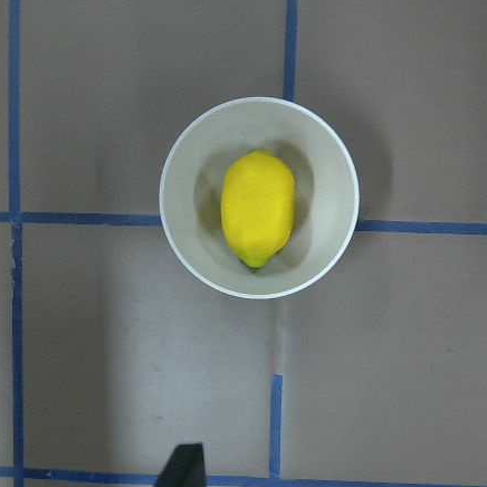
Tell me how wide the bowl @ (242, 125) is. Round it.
About 0.15 meters.
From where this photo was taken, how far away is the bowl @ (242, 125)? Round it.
About 0.41 meters.
